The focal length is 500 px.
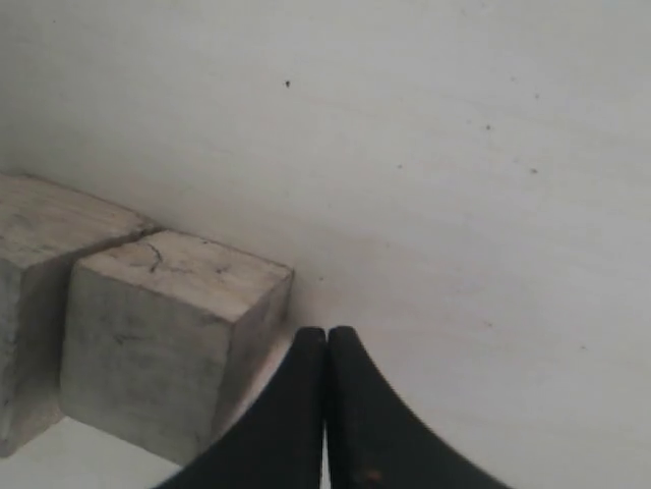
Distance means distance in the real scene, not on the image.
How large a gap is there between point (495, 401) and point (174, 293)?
3.46 inches

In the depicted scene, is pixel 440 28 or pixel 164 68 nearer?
pixel 440 28

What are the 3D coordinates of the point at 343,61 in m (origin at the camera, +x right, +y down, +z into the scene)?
(0.005, -0.041, 0.127)

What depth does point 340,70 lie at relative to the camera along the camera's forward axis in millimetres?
128

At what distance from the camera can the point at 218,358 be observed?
0.348 ft

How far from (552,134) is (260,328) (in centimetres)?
8.3

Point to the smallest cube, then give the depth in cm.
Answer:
(167, 342), 10.9 cm

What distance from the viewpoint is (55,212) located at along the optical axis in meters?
0.14

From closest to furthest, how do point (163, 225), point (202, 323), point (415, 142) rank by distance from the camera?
point (202, 323) → point (415, 142) → point (163, 225)

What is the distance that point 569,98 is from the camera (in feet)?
0.38

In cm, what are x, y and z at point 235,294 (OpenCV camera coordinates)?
(-2.0, 1.6, 11.5)

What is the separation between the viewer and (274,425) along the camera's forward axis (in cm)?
7.7

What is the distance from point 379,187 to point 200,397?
0.218 feet

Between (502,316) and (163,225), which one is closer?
(502,316)

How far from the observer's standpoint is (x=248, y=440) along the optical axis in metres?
0.07

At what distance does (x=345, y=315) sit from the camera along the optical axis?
0.14 meters

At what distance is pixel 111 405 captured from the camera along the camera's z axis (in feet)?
0.38

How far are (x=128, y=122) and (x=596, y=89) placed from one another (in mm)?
124
